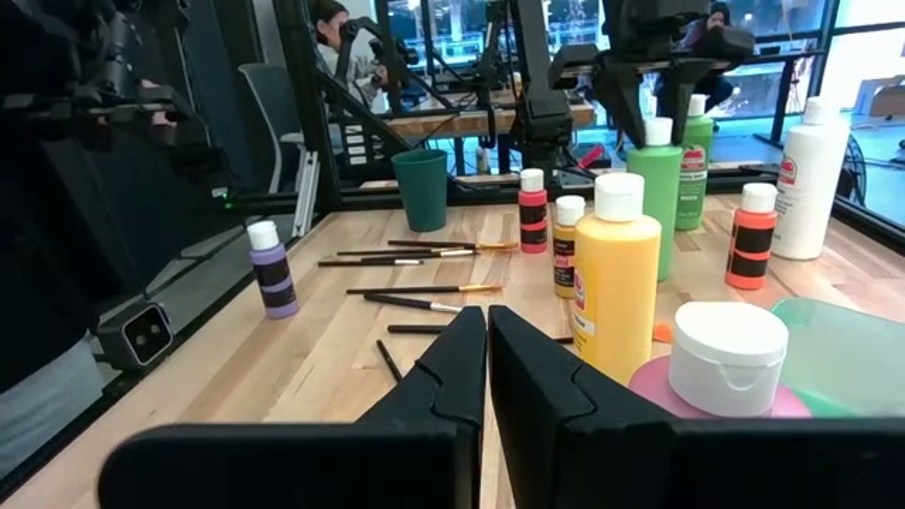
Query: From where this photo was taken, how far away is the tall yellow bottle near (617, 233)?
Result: From where the picture was taken, the tall yellow bottle near (617, 233) is about 25.9 cm away.
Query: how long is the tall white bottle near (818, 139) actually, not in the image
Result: Based on the photo, the length of the tall white bottle near (818, 139) is estimated at 16.1 cm.
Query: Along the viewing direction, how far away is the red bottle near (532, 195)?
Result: The camera is separated from the red bottle near (532, 195) by 54.7 cm.
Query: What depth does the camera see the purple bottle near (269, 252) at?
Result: The estimated depth of the purple bottle near (269, 252) from the camera is 45.7 cm.
